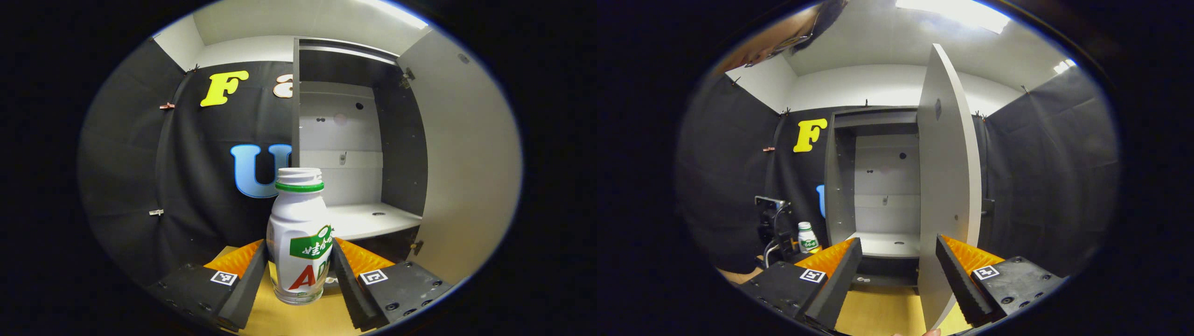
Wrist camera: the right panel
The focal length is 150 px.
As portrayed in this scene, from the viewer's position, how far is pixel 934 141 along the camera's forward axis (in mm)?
288

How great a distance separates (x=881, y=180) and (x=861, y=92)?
0.949 meters

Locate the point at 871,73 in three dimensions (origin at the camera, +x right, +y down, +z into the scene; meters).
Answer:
(-0.258, -1.123, 1.195)

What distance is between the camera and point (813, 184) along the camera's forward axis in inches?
37.45

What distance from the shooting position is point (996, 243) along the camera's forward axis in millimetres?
836

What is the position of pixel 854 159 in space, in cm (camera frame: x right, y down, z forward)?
(-23.7, -7.5, 82.4)

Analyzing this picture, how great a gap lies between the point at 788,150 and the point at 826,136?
1.145 ft

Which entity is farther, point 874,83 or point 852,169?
point 874,83

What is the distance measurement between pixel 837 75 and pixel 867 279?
6.071ft

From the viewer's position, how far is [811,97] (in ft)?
3.620

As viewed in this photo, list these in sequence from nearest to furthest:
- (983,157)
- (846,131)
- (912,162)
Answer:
(846,131) < (912,162) < (983,157)

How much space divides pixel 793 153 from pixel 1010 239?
5.837 feet

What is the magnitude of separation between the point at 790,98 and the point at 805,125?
578 mm

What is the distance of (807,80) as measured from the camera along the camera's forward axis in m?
1.130

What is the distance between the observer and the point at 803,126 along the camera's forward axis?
100.2 centimetres

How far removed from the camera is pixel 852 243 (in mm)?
128

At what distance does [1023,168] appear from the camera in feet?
2.440

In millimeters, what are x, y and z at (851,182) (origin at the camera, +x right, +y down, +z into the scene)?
(-235, 66, 754)

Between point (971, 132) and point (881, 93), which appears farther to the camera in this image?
point (881, 93)

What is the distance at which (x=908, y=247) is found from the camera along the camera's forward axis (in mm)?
539

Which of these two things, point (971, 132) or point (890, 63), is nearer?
point (971, 132)

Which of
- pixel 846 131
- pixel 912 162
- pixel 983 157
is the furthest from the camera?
pixel 983 157

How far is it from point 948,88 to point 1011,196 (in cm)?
105.5
